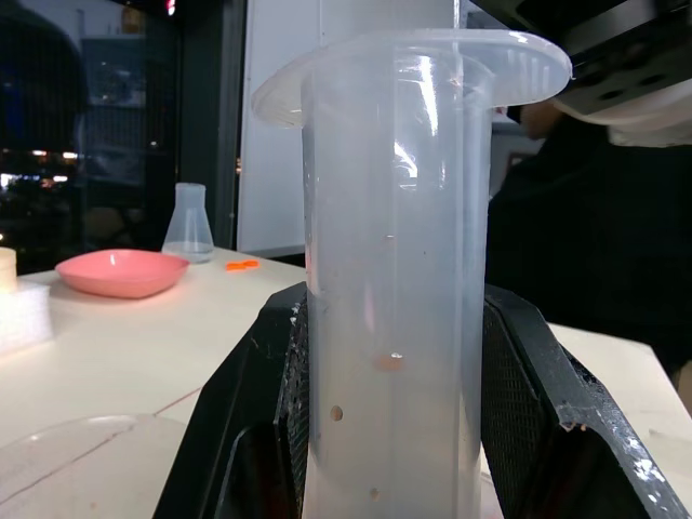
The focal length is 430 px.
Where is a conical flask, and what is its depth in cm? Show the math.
Location: (188, 237)
Edge pixels: (171, 218), (209, 226)
Size in the image = √((209 − 171)² + (226 − 218)²) = 39 px
Real size ≈ 6.7 cm
Distance = focal length × real size / size in the image = 430 × 6.7 / 39 = 73.9 cm
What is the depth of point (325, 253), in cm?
8.0
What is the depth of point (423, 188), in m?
0.073
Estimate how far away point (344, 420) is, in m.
0.080
